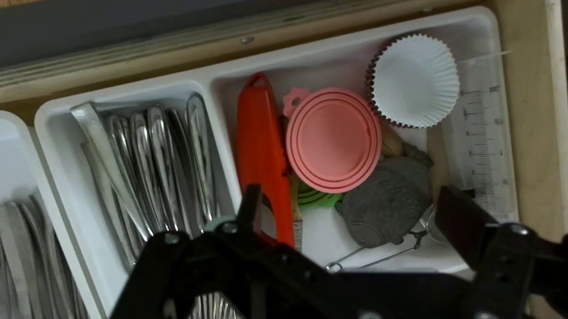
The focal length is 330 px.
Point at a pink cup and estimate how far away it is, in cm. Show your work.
Position in the image: (334, 132)
Endpoints: (331, 88), (335, 192)
Apparent size = √((335 - 331)² + (192 - 88)²) = 104 px
Actual size ≈ 9.0 cm
Distance from the camera = focal length · actual size / apparent size = 330 · 9.0 / 104 = 28.6 cm
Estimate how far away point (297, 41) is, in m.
0.248
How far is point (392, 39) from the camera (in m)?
0.262
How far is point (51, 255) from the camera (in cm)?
27.9
